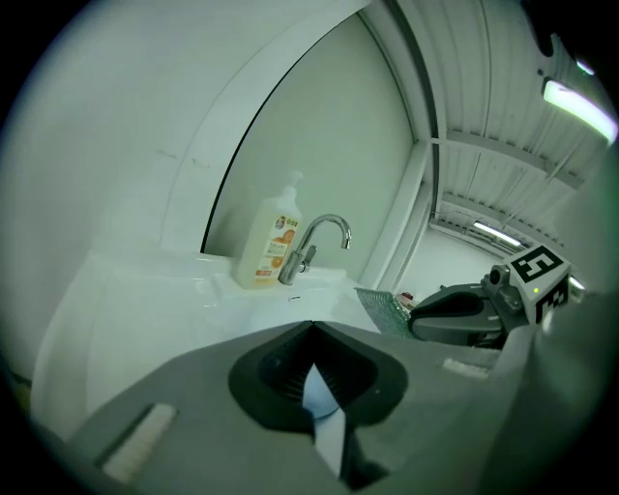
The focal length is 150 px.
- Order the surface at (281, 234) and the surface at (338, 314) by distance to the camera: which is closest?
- The surface at (281, 234)
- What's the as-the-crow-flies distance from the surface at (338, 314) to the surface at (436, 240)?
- 414.1 cm
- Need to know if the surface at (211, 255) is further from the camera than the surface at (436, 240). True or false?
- False
